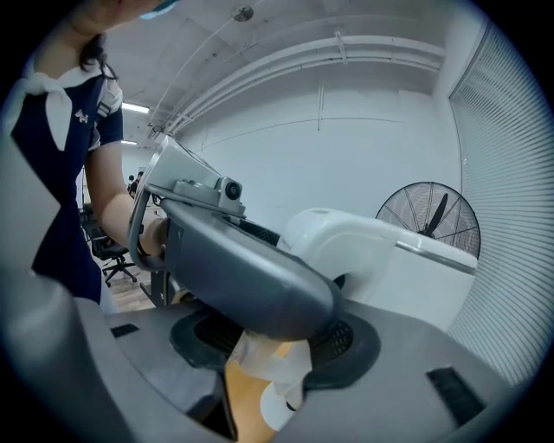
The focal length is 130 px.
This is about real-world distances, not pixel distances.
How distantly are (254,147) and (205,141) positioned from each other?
1.461 metres

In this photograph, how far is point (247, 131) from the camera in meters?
1.686

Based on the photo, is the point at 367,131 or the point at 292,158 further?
the point at 292,158

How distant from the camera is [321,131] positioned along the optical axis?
1.197 meters

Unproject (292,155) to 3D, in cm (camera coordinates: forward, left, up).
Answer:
(139.7, -16.9, 78.4)

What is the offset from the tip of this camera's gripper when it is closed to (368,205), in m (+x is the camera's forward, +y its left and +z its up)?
(0.951, -0.843, 0.218)

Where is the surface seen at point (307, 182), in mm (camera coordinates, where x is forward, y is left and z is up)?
(1345, -324, 443)

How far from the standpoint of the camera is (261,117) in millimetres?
1542

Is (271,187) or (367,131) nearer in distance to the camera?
(367,131)

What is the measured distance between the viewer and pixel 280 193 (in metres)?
1.528

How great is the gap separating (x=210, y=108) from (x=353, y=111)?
89.55 inches

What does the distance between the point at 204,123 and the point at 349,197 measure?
3.234m

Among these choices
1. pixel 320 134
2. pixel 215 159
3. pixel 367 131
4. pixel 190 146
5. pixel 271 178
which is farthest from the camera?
pixel 190 146

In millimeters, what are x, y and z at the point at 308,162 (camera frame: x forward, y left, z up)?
(1312, -335, 660)

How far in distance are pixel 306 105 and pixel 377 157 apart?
3.343 ft

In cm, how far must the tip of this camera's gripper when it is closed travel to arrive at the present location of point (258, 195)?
165.4

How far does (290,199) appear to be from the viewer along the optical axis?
1468mm

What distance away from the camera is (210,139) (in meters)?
2.143

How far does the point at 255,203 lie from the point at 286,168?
60.8 centimetres

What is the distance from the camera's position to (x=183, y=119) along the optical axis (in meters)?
1.988

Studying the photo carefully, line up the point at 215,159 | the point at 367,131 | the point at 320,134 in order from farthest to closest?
the point at 215,159 → the point at 320,134 → the point at 367,131

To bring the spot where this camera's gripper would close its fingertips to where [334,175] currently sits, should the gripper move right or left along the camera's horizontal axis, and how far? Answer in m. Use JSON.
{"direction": "right", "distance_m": 0.574}

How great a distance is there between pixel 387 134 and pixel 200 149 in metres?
3.159

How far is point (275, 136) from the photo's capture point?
4.830 feet

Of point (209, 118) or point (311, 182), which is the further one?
point (209, 118)

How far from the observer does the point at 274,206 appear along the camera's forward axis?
5.184ft
